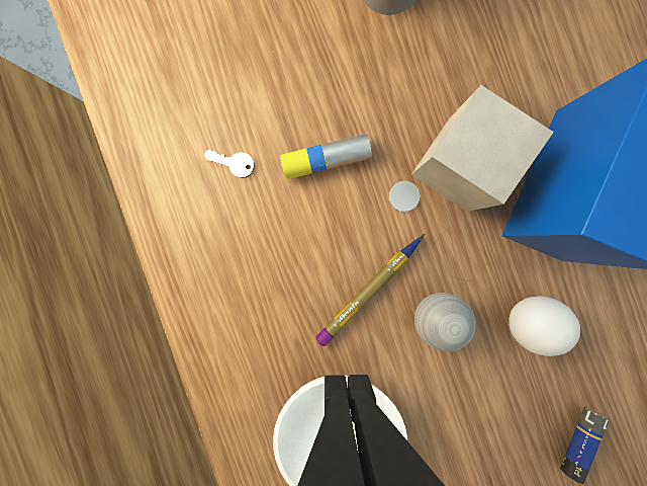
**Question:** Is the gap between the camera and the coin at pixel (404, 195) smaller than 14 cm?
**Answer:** no

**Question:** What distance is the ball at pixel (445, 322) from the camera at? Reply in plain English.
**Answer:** 19.3 cm from the camera.

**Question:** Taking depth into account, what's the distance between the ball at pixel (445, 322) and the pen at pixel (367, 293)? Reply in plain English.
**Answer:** Just about 5.6 cm.

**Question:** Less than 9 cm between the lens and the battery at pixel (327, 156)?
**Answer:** no

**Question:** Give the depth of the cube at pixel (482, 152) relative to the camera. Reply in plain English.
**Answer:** 17.9 cm or so.

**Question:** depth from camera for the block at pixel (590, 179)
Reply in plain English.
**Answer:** The depth is 16.3 cm.

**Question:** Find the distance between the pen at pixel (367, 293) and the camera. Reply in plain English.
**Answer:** About 22.3 cm from the camera.

